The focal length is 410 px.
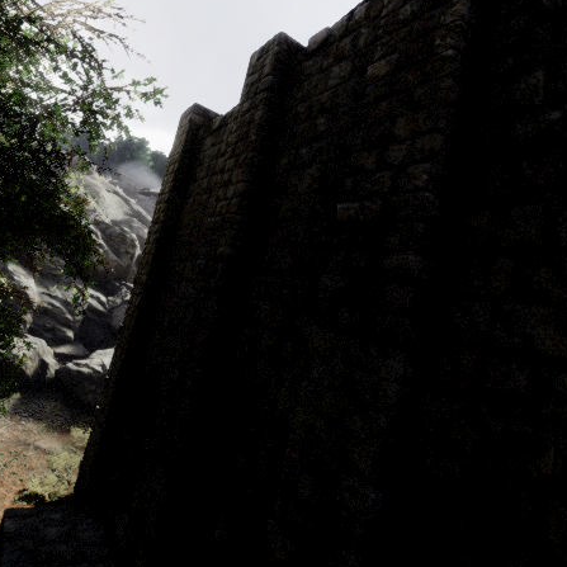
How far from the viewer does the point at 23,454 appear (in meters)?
13.2

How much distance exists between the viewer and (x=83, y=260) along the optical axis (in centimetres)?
664

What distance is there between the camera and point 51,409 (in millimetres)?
16714

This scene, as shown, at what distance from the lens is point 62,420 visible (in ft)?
53.3

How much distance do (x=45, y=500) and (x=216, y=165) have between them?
35.3 feet

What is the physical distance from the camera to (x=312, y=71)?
24.9 feet

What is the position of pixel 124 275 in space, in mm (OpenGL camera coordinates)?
(-11324, 615, -28078)

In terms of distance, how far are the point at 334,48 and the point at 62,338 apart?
66.6ft

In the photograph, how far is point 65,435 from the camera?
15306mm

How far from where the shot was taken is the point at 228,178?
28.1 feet

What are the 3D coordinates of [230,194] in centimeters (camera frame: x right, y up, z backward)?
(-111, 187, -829)

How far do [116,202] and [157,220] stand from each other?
131ft

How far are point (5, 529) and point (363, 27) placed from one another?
12.8m

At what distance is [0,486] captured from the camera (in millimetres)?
11386

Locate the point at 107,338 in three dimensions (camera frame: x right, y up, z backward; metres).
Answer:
(-10.80, -3.28, -24.14)

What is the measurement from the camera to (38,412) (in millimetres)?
16145

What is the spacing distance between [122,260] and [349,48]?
2383 centimetres
